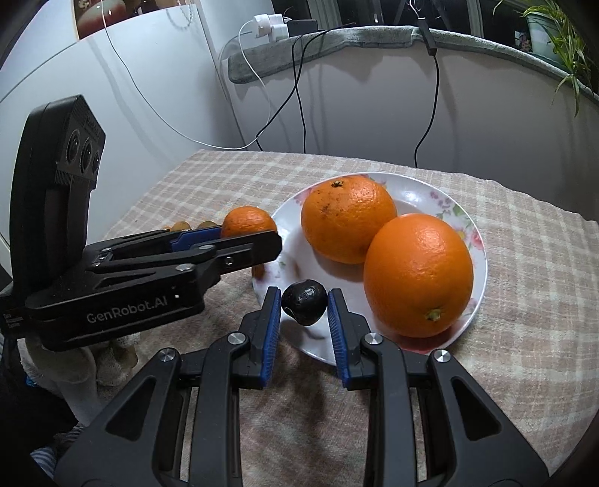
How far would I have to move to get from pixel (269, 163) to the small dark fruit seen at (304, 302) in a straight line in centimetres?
27.2 cm
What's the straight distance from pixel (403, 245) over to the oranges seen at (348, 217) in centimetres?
4.8 cm
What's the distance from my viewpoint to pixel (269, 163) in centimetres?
33.8 cm
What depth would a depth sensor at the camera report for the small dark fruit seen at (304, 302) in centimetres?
11.4 cm
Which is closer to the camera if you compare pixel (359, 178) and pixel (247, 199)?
pixel (359, 178)
